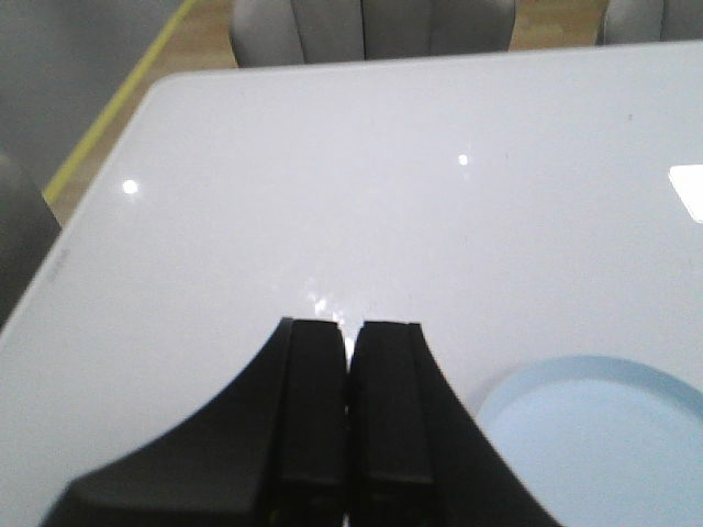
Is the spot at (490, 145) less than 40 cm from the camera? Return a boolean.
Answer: false
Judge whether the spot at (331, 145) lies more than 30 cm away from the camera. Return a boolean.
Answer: true
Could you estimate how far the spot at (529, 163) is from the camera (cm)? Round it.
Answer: approx. 59 cm
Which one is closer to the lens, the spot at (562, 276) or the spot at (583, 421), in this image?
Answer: the spot at (583, 421)
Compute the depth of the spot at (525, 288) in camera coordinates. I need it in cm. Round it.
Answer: approx. 47 cm
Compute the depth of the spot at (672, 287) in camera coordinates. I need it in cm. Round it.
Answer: approx. 45 cm
